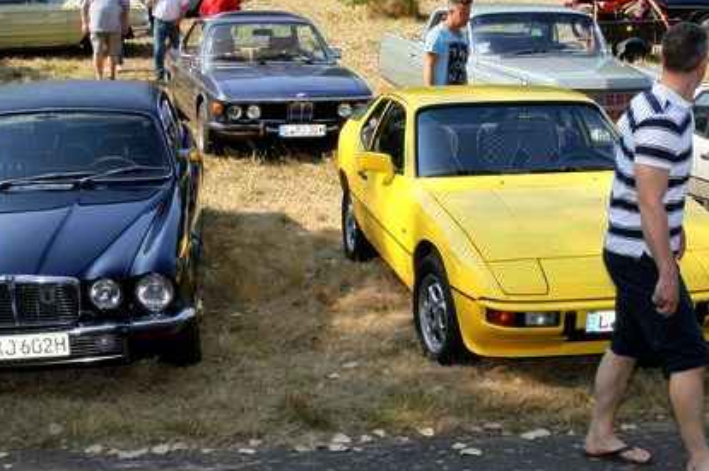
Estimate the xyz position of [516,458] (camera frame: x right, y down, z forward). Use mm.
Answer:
(761, 1044, 5644)

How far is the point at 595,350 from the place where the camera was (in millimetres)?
6217

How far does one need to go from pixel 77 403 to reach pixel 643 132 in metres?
3.50

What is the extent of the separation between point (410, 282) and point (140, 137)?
203 centimetres

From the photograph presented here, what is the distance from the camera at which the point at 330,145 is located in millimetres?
12874

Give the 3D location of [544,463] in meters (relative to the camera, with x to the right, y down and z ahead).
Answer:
(0.88, 1.05, 5.55)

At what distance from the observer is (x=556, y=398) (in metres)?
6.31

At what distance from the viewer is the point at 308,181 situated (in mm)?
11871

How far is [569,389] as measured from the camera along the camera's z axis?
253 inches

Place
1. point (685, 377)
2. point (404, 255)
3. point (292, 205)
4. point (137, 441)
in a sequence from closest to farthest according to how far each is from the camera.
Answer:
point (685, 377), point (137, 441), point (404, 255), point (292, 205)

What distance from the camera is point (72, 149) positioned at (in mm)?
7759

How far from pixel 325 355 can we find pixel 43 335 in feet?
5.35

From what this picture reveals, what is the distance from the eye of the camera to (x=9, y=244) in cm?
668

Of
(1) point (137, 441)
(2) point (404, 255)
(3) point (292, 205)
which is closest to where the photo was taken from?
(1) point (137, 441)

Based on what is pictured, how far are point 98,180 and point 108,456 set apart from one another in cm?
209

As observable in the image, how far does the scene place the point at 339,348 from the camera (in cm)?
731

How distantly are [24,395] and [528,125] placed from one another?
336cm

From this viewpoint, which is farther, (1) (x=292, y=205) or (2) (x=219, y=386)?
(1) (x=292, y=205)

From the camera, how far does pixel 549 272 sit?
243 inches

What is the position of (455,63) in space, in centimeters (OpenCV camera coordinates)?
(93, -159, 1110)

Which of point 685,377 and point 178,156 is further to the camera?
point 178,156

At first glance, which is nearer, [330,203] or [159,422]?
[159,422]

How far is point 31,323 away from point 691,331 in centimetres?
341
